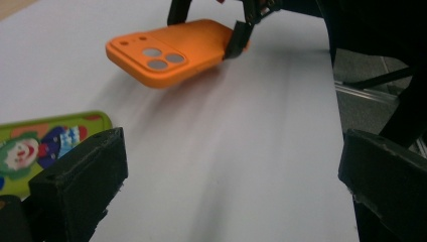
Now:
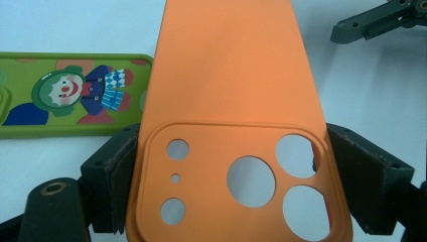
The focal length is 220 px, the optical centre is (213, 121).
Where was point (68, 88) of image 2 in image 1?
[24, 152]
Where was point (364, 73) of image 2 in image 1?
[287, 93]
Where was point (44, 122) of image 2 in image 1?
[0, 188]
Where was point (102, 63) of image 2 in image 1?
[56, 124]
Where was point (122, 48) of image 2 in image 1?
[75, 108]
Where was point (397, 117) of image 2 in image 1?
[319, 124]
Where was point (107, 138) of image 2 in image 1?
hidden
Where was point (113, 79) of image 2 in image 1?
[68, 136]
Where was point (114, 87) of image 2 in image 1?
[69, 143]
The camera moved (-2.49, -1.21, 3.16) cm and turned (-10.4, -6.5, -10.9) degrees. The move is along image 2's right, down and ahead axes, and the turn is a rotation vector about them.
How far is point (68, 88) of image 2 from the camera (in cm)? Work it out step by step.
Match in image 1: (24, 152)
Lens distortion: small
With the camera's turn undone = (24, 152) rotated by (10.4, 6.5, 10.9) degrees = (64, 80)
Shift in y = 80 - 88 = -8 px, too small to triangulate
Estimated depth ≈ 17.8 cm
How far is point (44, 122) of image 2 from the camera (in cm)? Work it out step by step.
Match in image 1: (0, 188)
Lens distortion: small
With the camera's turn undone = (0, 188) rotated by (10.4, 6.5, 10.9) degrees = (43, 108)
Shift in y = 108 - 122 = -14 px
Pixels from centre = 108 - 121 = -13 px
Depth = (focal length * move down - pixels from centre * move ahead) / shift = (220 * (-1.21) - (-13) * 3.16) / (-14) = (-266.2 - (-41.08)) / (-14) = -225.12 / (-14) = 16.1 cm
